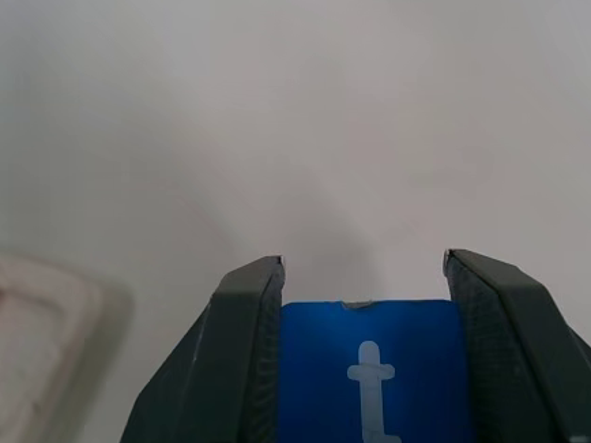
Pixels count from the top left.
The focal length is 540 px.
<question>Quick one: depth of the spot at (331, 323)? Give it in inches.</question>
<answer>The spot at (331, 323) appears at a camera distance of 3.5 inches.</answer>
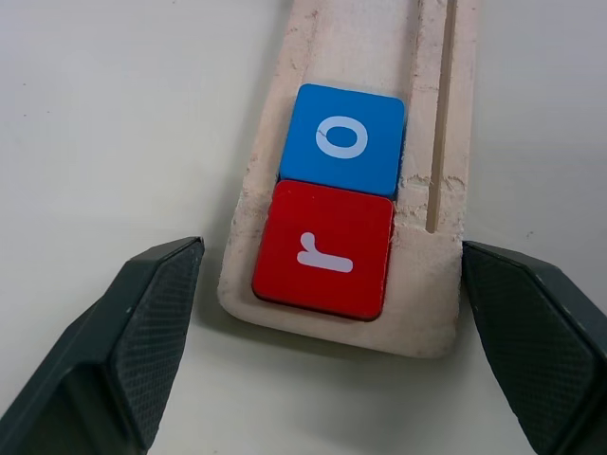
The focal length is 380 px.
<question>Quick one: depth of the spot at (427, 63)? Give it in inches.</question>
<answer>The spot at (427, 63) appears at a camera distance of 4.6 inches.</answer>
